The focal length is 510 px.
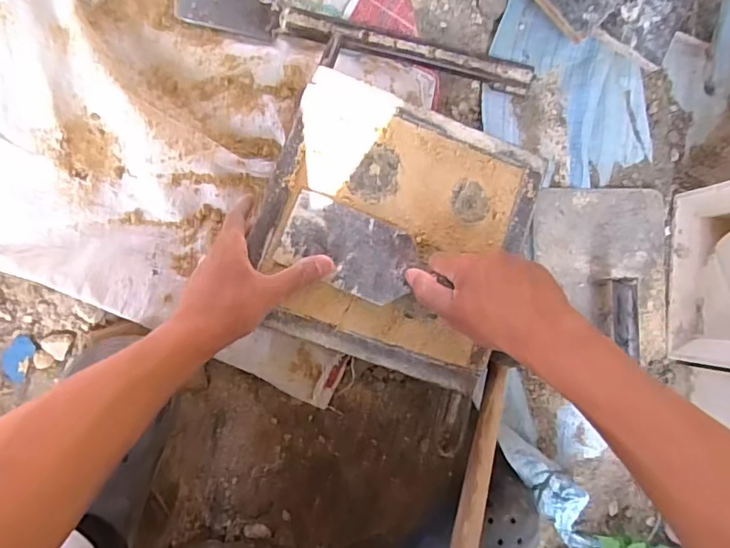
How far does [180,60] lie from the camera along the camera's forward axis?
0.541 m

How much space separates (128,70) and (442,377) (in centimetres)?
44.8

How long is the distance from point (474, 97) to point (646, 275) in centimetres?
29.8

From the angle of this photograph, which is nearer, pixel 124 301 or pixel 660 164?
pixel 124 301

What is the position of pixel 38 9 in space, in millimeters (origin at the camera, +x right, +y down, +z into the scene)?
(-305, -248, 475)

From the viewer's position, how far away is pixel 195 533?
0.529 m

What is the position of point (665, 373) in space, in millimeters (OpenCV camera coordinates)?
(361, 119, 608)

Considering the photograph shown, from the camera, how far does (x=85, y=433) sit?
26.1 centimetres

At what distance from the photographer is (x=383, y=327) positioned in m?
0.455

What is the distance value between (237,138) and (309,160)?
144 mm

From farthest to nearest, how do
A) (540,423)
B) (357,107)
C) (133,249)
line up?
1. (540,423)
2. (133,249)
3. (357,107)

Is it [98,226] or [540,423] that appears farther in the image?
[540,423]

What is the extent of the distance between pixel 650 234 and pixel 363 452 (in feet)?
1.391

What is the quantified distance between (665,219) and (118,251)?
24.39 inches

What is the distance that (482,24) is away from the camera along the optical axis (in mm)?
605

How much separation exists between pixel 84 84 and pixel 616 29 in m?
0.584

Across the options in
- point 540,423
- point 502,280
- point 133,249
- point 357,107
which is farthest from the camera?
point 540,423

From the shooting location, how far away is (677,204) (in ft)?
1.994

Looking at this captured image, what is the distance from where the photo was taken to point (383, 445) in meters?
0.578

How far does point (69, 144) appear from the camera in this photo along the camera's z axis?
0.499 meters

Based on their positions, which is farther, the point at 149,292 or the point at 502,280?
the point at 149,292

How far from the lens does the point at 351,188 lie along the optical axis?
0.456 m

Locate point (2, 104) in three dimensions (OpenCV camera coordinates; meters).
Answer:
(-0.334, -0.157, 0.467)
